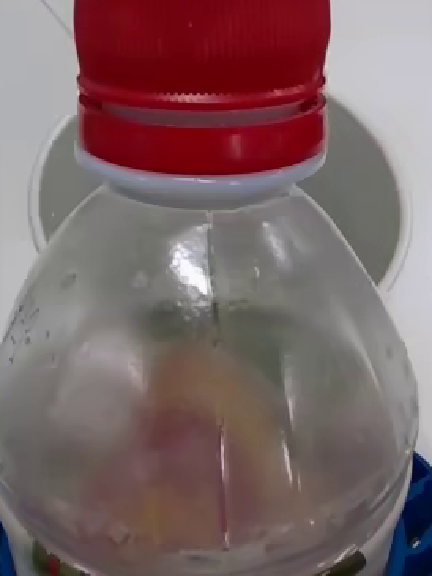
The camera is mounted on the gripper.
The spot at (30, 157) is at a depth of 0.62 m.
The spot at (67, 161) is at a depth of 0.36 m.
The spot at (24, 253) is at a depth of 0.57 m.
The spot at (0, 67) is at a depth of 0.68 m.
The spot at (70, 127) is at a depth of 0.35 m.
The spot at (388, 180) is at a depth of 0.35 m.
